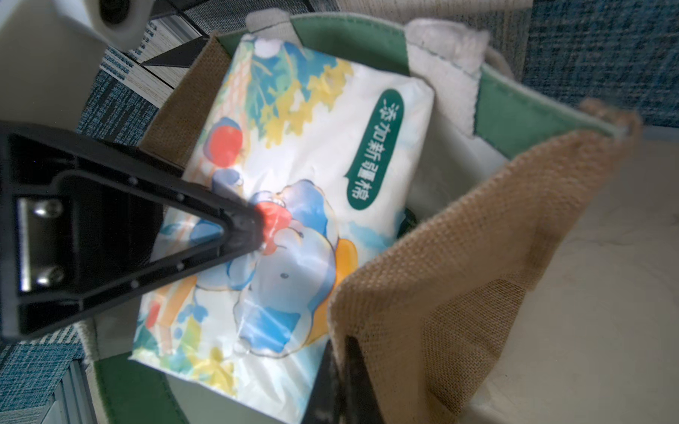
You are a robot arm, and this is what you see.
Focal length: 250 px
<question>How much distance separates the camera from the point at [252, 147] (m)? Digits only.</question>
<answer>0.122</answer>
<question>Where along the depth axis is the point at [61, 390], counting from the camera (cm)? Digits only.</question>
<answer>57.8</answer>
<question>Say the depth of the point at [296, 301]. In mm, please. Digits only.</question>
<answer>113</answer>
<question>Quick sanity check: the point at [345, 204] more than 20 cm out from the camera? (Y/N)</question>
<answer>N.</answer>
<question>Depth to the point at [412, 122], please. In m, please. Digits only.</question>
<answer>0.109</answer>
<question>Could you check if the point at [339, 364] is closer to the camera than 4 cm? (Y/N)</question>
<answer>N.</answer>
